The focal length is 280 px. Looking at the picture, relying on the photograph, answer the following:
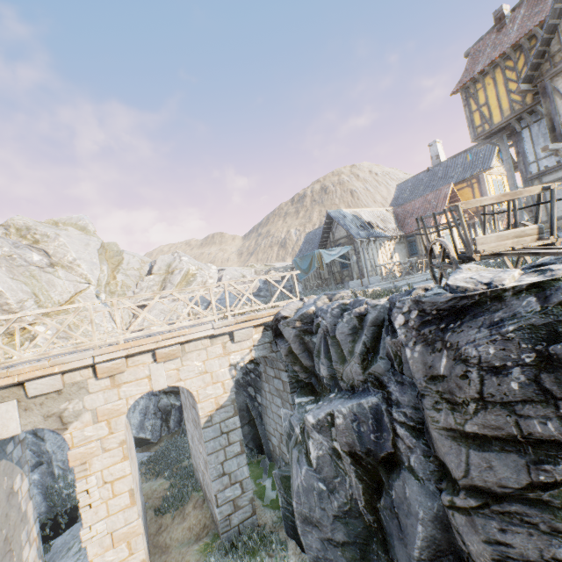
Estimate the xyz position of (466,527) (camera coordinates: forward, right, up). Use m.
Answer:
(3.87, 2.56, -3.39)

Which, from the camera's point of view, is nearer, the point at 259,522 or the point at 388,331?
the point at 388,331

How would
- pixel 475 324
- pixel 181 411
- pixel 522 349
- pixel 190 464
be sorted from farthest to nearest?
pixel 181 411 → pixel 190 464 → pixel 475 324 → pixel 522 349

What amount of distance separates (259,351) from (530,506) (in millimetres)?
6923

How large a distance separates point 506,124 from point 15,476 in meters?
24.3

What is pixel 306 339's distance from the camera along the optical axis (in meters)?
7.74

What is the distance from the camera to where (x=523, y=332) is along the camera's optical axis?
3.37m

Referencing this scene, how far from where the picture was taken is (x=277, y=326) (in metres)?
9.18

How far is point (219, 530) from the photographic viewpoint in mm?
8102

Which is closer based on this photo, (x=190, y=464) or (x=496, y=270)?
(x=496, y=270)

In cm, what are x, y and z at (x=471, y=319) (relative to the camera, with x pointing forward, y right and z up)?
(392, 265, -53)

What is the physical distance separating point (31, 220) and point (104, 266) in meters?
7.35

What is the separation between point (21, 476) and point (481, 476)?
1206 centimetres

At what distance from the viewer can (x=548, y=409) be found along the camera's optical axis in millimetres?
3234

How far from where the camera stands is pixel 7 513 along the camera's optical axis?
7.43 metres

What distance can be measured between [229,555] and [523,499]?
24.4ft

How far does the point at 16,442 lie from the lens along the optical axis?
858 centimetres

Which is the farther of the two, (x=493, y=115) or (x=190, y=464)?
(x=493, y=115)

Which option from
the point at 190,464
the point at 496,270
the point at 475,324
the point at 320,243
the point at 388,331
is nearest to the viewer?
the point at 475,324

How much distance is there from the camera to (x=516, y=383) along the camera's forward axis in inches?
135

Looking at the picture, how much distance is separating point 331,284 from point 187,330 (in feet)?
56.3

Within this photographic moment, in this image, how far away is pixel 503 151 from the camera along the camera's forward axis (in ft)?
49.8

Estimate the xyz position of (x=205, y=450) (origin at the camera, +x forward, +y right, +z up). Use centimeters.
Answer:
(812, -217, -489)
